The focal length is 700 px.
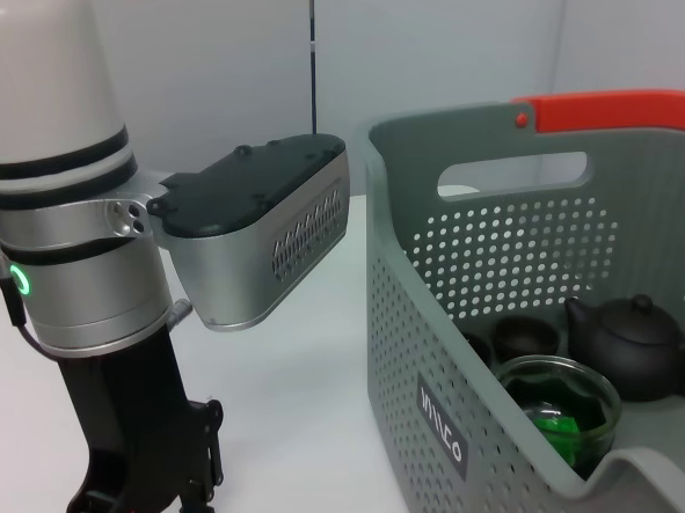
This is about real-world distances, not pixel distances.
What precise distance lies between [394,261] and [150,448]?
0.474 feet

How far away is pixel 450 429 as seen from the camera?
0.31 meters

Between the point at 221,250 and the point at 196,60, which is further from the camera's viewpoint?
the point at 196,60

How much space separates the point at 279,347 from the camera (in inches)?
21.55

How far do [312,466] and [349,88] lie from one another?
53.9cm

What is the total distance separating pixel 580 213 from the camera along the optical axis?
50.4 centimetres

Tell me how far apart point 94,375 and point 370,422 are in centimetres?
22.5

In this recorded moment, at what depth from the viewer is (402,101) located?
0.88m

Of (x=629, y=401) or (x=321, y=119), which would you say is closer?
(x=629, y=401)

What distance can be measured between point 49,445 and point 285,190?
0.957 ft

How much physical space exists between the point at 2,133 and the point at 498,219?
1.100 ft

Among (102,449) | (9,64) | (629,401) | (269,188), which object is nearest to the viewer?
(9,64)

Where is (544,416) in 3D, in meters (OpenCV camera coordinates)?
(0.133, 0.105, 0.463)

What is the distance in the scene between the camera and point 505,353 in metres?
0.51

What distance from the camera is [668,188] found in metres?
0.49

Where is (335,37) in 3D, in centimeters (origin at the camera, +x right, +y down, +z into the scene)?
(-0.8, -25.8, 82.7)

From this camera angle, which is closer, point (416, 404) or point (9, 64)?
point (9, 64)

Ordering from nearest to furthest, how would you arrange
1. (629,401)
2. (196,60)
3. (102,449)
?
(102,449), (629,401), (196,60)

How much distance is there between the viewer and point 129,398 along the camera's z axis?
1.013 feet

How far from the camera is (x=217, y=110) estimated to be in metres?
0.83

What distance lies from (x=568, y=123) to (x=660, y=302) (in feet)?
0.53

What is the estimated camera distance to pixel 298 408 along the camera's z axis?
48.8cm

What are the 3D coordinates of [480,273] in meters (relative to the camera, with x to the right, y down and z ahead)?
(0.100, 0.013, 0.508)
